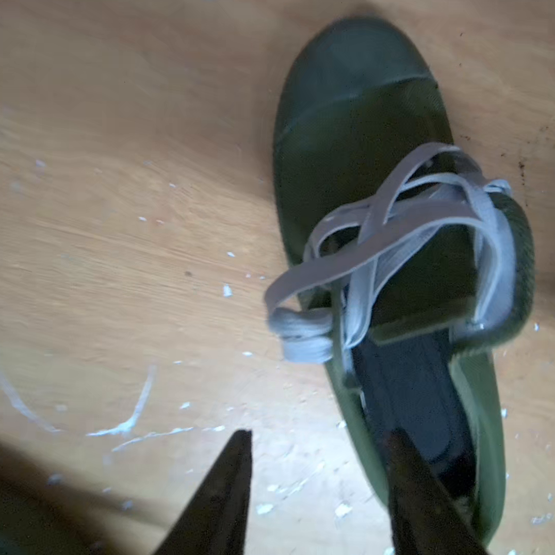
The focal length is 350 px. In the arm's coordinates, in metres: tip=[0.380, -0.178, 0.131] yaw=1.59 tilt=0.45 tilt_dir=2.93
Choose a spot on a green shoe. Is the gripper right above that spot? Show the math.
Green shoe: at (408, 244)
Spot straight below the gripper: (289, 329)
Gap right in the image ≈ 0.043 m
Gap up in the image ≈ 0.050 m
Image right, in the arm's axes = (cos(yaw), sin(yaw)) = (cos(1.59), sin(1.59)) = (-0.019, 1.000)
Image up, in the arm's axes = (-sin(yaw), cos(yaw)) = (-1.000, -0.019)
Move = gap right × image right + gap up × image up = 0.043 × (-0.019, 1.000) + 0.050 × (-1.000, -0.019) = (-0.051, 0.042) m
Target = tip + move = (0.380, -0.178) + (-0.051, 0.042) = (0.329, -0.136) m
Length of the move = √((-0.051)² + 0.042²) = 0.066 m
Lined up (within 0.02 m)? 0.066 ≥ 0.02, so no
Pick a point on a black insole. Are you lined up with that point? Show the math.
Black insole: at (408, 388)
Spot straight below the gripper: (289, 329)
Gap right in the image ≈ 0.055 m
Gap up in the image ≈ -0.016 m
Image right, in the arm's axes = (cos(yaw), sin(yaw)) = (cos(1.59), sin(1.59)) = (-0.019, 1.000)
Image up, in the arm's axes = (-sin(yaw), cos(yaw)) = (-1.000, -0.019)
Move = gap right × image right + gap up × image up = 0.055 × (-0.019, 1.000) + (-0.016) × (-1.000, -0.019) = (0.015, 0.055) m
Target = tip + move = (0.380, -0.178) + (0.015, 0.055) = (0.395, -0.123) m
Length of the move = √(0.015² + 0.055²) = 0.057 m
Lined up (within 0.02 m)? 0.057 ≥ 0.02, so no
